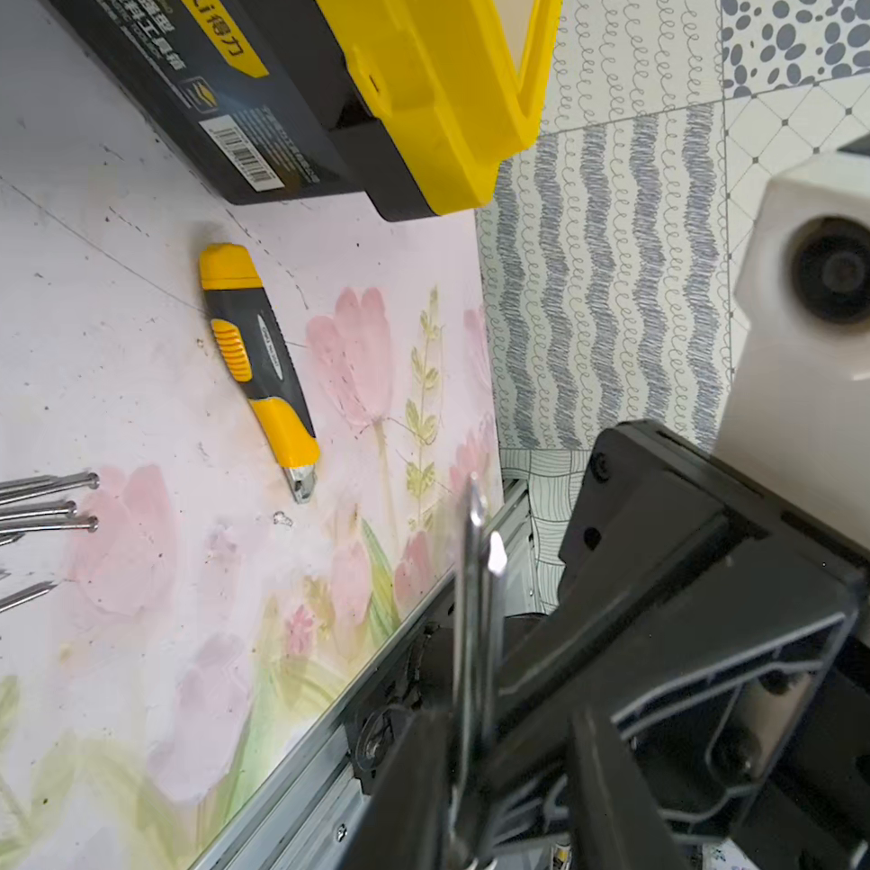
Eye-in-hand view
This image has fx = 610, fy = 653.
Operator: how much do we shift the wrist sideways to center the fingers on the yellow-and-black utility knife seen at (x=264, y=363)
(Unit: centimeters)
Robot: left: 13.6 centimeters
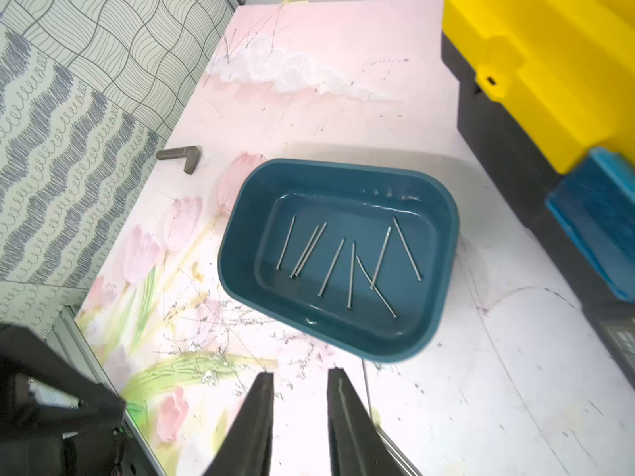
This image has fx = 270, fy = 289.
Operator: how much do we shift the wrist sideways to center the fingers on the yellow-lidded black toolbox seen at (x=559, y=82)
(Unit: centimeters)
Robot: right: 13.3 centimeters
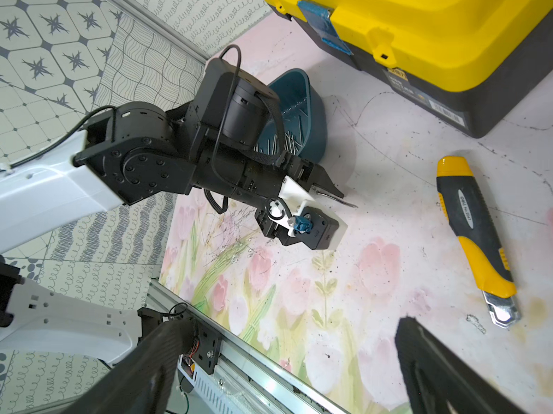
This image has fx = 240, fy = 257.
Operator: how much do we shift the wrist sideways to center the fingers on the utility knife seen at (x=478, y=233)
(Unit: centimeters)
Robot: right: 18.3 centimeters
